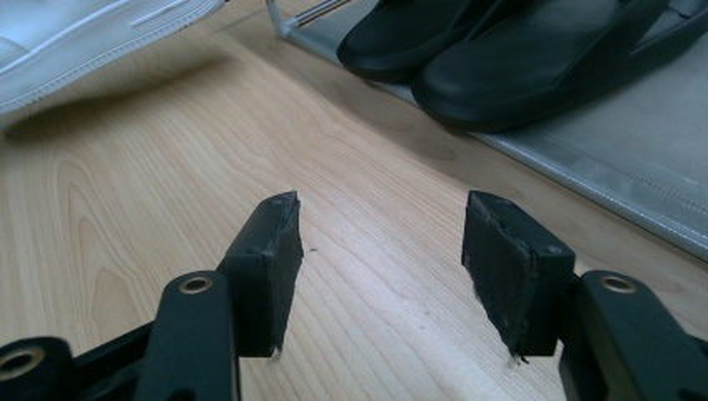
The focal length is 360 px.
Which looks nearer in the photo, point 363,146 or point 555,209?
point 555,209

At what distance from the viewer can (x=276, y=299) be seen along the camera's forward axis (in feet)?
0.245

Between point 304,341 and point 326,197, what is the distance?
9.3 centimetres

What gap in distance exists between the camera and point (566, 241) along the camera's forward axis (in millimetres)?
193

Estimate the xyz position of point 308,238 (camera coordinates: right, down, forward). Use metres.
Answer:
(-0.028, 0.023, 0.223)

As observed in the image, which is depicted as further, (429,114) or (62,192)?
(62,192)

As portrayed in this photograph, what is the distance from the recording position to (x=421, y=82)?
0.800 feet

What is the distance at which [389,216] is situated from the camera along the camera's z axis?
223 mm

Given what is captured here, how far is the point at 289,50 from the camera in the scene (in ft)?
1.226

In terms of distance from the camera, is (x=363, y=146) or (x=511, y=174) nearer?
(x=511, y=174)

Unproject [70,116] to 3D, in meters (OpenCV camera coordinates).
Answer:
(-0.285, -0.085, 0.364)

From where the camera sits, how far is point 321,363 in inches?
6.88

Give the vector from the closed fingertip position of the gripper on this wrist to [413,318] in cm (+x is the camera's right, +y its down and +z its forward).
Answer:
(2.1, 5.2, 6.9)

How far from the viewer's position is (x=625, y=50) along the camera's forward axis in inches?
9.10

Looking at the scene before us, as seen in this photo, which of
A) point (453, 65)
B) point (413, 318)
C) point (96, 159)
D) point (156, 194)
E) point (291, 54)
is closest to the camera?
point (413, 318)

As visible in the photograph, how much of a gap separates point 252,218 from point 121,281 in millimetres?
190

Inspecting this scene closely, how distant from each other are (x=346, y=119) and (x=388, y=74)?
47 millimetres

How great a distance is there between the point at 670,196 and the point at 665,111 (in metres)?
0.075

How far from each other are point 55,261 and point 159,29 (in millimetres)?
199

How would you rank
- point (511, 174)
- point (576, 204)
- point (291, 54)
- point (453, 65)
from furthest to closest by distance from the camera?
point (291, 54) → point (453, 65) → point (511, 174) → point (576, 204)

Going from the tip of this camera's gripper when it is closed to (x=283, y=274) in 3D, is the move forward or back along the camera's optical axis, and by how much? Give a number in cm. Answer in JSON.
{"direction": "back", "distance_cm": 3.3}

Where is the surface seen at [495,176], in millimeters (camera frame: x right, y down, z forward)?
(90, -15, 229)

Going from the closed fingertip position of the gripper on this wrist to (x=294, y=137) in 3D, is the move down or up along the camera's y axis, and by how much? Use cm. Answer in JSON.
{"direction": "up", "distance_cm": 5.5}

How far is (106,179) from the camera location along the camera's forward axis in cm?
29.1

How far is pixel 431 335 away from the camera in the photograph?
0.573ft

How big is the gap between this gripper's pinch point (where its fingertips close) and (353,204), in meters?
0.121

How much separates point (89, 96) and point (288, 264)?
422mm
